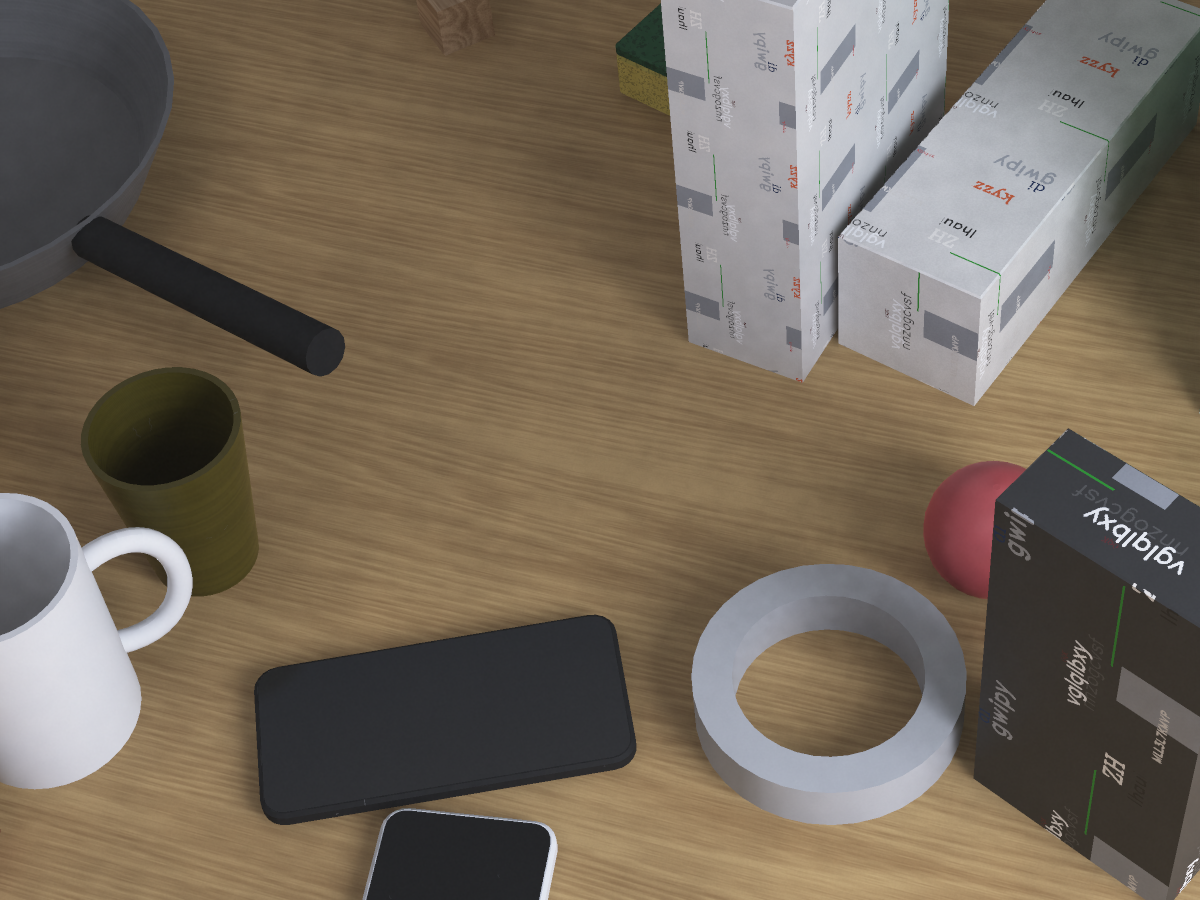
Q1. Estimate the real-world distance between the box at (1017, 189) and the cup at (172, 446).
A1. Approximately 15 in

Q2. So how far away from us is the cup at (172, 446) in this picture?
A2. Approximately 39 in

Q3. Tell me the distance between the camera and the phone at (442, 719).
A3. Approximately 36 in

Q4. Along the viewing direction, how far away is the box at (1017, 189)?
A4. Approximately 39 in

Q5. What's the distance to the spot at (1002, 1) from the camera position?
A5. Approximately 47 in

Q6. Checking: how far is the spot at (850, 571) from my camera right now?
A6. Approximately 37 in

